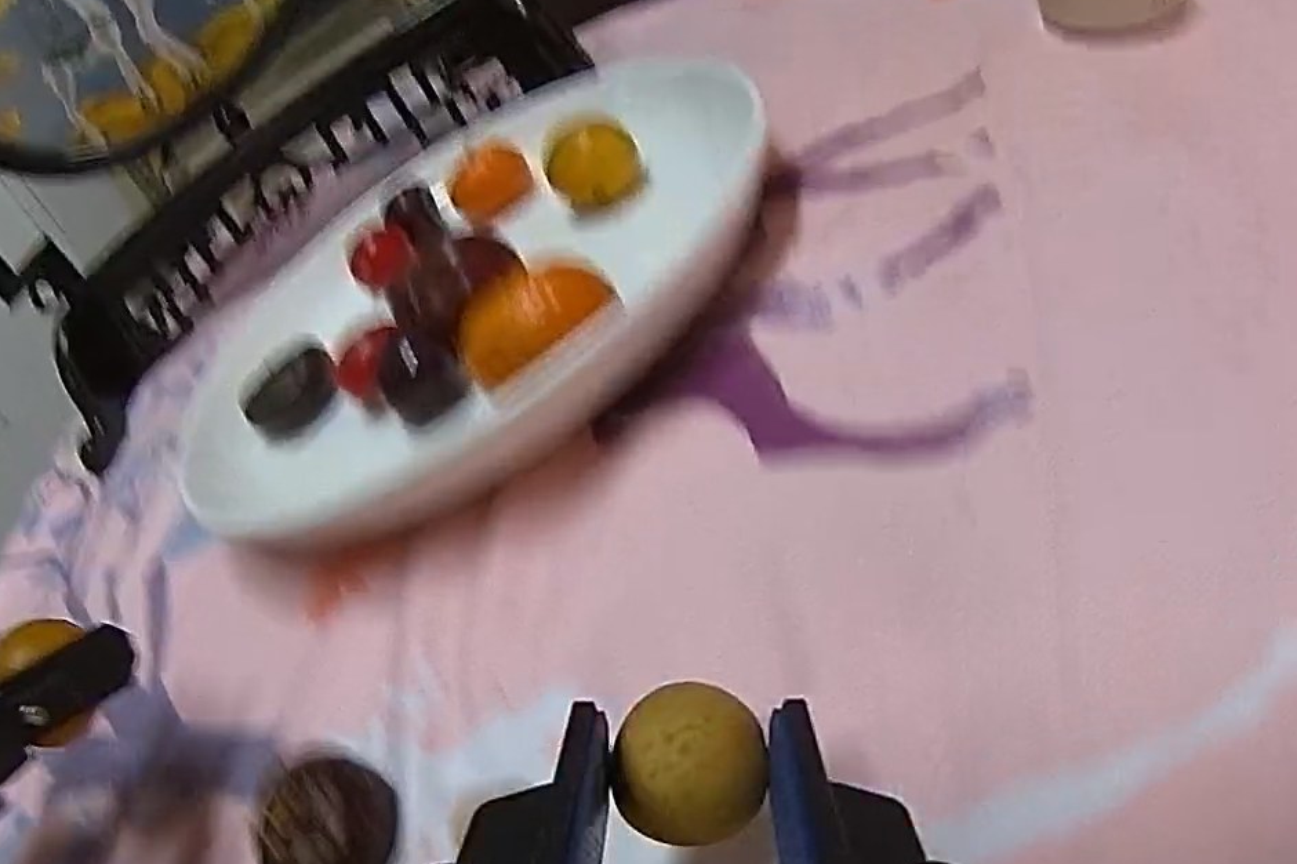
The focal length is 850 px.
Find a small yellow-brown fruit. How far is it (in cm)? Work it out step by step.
Location: (693, 748)
Endpoints: (690, 682), (690, 845)
Span in pixels = 845 − 682 = 163 px
Actual span ≈ 2.4 cm
Distance from the camera = focal length × actual span ÷ span in pixels = 850 × 2.4 ÷ 163 = 12.5 cm
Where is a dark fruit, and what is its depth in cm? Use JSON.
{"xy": [417, 374], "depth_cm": 25.0}
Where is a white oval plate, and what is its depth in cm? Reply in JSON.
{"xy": [464, 450], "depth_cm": 20.0}
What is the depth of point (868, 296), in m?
0.22
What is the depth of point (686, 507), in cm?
20.4
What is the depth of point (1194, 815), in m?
0.11
